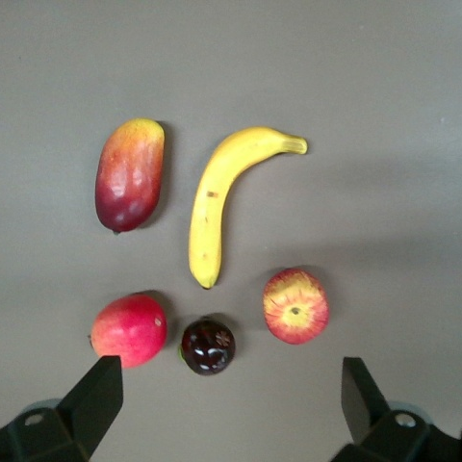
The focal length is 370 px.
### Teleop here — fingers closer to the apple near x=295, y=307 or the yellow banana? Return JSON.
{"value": "apple"}

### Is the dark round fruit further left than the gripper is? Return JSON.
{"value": true}

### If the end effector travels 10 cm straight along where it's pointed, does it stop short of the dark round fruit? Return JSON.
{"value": true}

